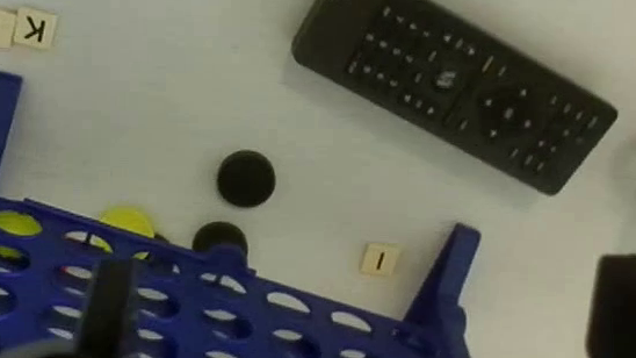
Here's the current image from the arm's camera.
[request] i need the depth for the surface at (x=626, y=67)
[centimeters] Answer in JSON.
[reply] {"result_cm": 46.4}
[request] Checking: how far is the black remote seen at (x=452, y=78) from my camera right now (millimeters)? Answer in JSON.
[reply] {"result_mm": 427}
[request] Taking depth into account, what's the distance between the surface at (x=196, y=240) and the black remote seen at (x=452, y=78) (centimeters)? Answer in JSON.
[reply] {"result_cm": 16.5}
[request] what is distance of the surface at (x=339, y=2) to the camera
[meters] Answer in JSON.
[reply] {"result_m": 0.406}
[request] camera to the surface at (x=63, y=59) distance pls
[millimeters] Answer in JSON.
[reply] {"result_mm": 422}
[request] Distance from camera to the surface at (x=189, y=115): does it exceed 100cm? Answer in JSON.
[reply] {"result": false}
